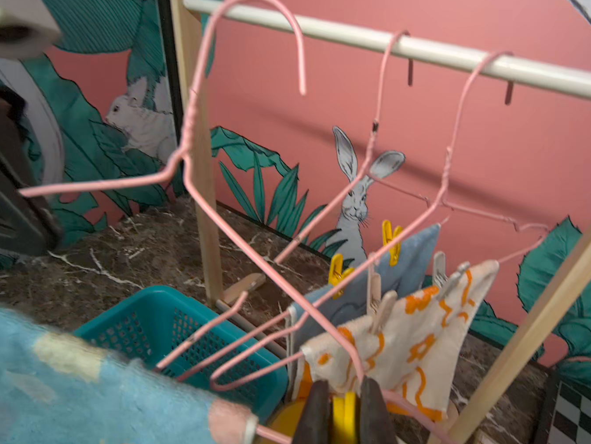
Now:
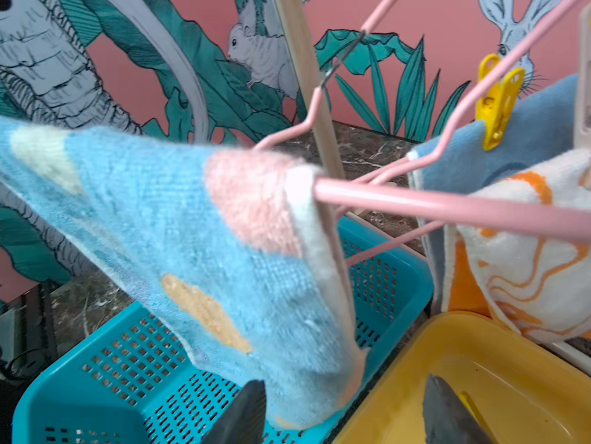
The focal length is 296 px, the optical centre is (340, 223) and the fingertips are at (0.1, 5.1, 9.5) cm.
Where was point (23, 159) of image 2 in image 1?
[35, 353]
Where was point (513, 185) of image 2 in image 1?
[337, 335]
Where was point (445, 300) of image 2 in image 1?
[295, 391]
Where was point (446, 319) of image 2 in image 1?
[295, 406]
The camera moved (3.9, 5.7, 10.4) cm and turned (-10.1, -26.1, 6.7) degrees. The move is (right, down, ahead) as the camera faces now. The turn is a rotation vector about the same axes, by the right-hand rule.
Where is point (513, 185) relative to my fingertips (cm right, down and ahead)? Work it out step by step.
Match in image 1: (337, 335)
Lens distortion: small, but non-square pixels can throw off triangulation
Estimated depth ≈ 14.7 cm
Right of the camera = (x - centre x) * depth / focal length = (513 - 340) * 14.7 / 296 = 8.6 cm
Down from the camera = (y - centre y) * depth / focal length = (185 - 223) * 14.7 / 296 = -1.9 cm
From the fingertips = (right, down, depth) - fingertips = (8.6, -1.9, 14.7) - (0.1, 5.1, 9.5) = (8.5, -7.0, 5.2) cm
Between the fingers? no
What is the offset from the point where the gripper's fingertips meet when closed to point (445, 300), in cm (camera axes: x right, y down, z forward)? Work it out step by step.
Match in image 1: (295, 391)
Lens distortion: small, but non-square pixels can throw off triangulation
Estimated depth ≈ 26.6 cm
Right of the camera ≈ 9.5 cm
Down from the camera ≈ 6.4 cm
From the fingertips = (right, down, depth) - fingertips = (9.5, 6.4, 26.6) - (0.1, 5.1, 9.5) = (9.4, 1.3, 17.1) cm
Between the fingers? no
